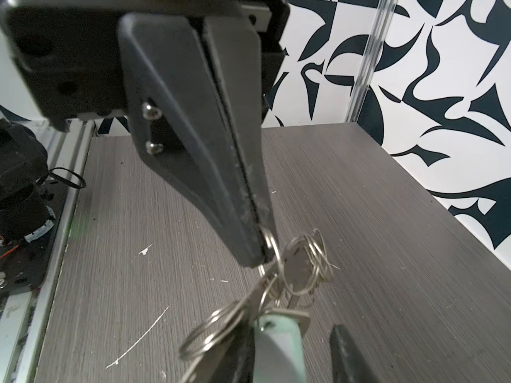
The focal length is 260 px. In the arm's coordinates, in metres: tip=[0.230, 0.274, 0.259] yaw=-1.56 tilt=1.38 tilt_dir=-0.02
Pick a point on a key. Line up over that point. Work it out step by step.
Key: pixel (281, 356)
Where the gripper would land: (291, 337)
Gap right in the image ~ -0.004 m
Gap up in the image ~ -0.007 m
Image right, in the arm's axes = (cos(yaw), sin(yaw)) = (cos(-1.56), sin(-1.56)) = (0.011, -1.000)
Image up, in the arm's axes = (-sin(yaw), cos(yaw)) = (1.000, 0.011)
Move = gap right * image right + gap up * image up = -0.004 * (0.011, -1.000) + (-0.007) * (1.000, 0.011) = (-0.007, 0.004) m
Goal = tip + move = (0.230, 0.274) + (-0.007, 0.004) = (0.223, 0.278) m
Distance to move = sqrt((-0.007)**2 + 0.004**2) = 0.008 m
Lined up already (within 0.02 m)? 0.008 < 0.02, so yes
